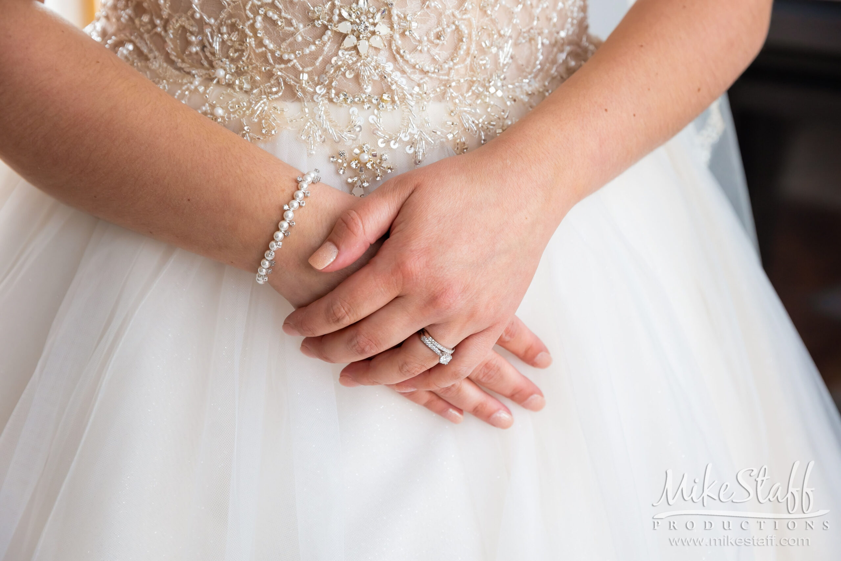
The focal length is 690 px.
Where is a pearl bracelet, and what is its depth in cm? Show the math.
Pixel: (286, 223)
Edges: (257, 282), (314, 169)
Size in pixels = √((314 - 257)² + (282 - 169)²) = 127 px
Actual size ≈ 5.8 cm
Depth = focal length · actual size / size in pixels = 690 · 5.8 / 127 = 31.5 cm
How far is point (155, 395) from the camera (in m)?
0.318
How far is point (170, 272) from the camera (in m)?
0.347
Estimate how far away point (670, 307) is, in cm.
39.1
